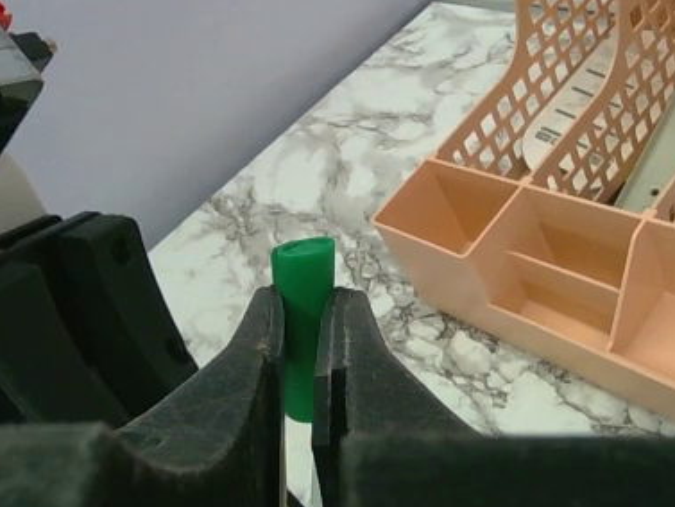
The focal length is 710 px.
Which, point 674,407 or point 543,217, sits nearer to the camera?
point 674,407

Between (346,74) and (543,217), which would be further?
(346,74)

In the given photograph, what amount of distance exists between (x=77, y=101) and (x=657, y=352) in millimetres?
556

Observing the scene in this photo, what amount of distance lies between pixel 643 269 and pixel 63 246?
304 millimetres

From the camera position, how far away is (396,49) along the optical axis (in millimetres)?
790

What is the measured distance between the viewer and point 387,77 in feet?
2.478

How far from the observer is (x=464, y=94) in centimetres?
67.1

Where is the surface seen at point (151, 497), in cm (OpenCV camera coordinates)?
(-1.1, 1.4, 4.1)

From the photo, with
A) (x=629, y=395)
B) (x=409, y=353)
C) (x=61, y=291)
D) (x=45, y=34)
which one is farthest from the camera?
(x=45, y=34)

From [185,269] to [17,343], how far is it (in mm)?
528

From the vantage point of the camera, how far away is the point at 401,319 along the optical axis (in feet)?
1.705

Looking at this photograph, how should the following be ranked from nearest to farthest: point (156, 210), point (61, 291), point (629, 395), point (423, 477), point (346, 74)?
point (423, 477) < point (61, 291) < point (629, 395) < point (156, 210) < point (346, 74)

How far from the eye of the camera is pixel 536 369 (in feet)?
1.453

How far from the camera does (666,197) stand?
0.375m

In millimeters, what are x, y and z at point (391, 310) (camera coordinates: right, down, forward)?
(40, 42, 531)

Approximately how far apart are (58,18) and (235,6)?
17.9cm

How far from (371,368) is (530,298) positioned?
382 mm

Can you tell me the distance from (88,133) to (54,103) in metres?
0.044

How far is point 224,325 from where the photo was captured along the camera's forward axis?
60.5cm

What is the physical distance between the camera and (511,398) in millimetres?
438

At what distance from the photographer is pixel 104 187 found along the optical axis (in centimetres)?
72.5

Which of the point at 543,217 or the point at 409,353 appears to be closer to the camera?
the point at 543,217

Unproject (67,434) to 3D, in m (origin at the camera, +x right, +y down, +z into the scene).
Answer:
(-0.013, 0.009, 0.035)
